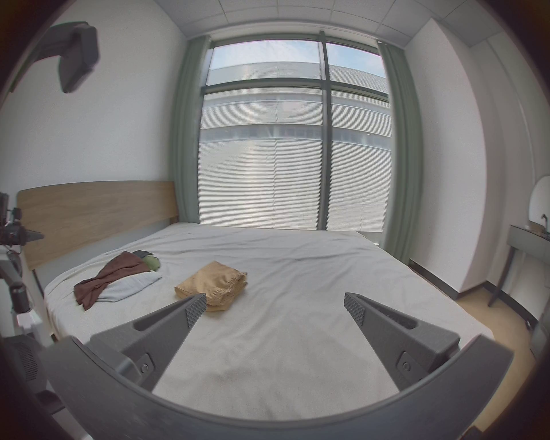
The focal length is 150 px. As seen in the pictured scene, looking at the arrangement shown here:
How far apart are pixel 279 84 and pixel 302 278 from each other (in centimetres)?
192.4

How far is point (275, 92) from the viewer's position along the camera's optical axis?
135.9 cm

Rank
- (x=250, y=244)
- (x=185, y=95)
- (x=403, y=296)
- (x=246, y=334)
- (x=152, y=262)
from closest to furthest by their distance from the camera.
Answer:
(x=246, y=334)
(x=403, y=296)
(x=152, y=262)
(x=250, y=244)
(x=185, y=95)

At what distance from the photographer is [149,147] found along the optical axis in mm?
1077

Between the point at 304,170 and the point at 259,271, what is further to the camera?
the point at 304,170

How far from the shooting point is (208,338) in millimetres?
327

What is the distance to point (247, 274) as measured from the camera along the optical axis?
66.3 centimetres

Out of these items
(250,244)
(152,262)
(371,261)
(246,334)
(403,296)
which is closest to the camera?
(246,334)

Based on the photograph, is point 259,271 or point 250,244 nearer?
point 259,271

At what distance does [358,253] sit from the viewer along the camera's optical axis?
905mm

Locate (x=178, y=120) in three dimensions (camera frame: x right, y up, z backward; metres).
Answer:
(-1.049, 1.089, -1.249)

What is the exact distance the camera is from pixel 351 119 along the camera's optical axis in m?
1.291

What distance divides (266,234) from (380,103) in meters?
2.024

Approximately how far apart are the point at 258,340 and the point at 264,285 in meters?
0.262

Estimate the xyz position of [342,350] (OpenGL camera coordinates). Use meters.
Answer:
(0.180, -0.343, -0.291)

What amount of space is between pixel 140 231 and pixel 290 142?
1.684m

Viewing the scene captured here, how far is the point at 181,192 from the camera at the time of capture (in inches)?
56.79

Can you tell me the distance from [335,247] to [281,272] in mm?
529

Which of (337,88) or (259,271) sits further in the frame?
(337,88)

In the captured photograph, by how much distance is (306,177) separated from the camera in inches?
60.41

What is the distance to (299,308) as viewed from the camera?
466 millimetres

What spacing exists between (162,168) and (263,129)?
1170 millimetres

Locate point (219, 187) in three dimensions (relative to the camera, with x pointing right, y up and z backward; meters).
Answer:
(-0.613, 0.360, -1.563)
